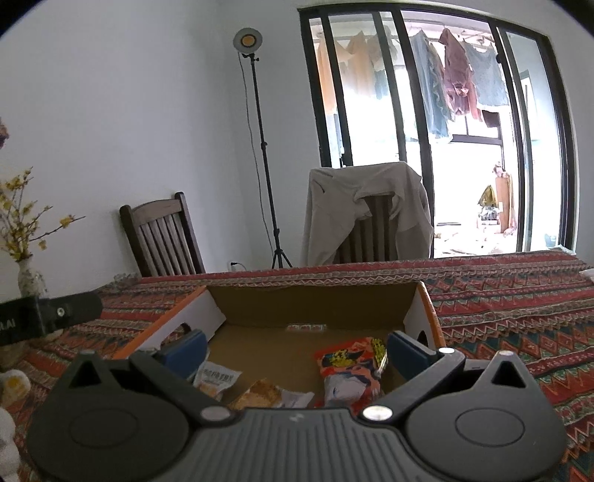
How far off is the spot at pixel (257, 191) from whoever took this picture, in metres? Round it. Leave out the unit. 1.88
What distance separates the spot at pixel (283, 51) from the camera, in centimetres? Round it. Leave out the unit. 155
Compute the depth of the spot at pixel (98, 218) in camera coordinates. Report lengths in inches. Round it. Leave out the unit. 28
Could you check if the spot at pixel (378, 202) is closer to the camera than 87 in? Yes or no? Yes.
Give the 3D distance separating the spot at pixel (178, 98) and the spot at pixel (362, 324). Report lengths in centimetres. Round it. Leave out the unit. 139
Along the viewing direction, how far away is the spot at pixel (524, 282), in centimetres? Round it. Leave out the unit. 41
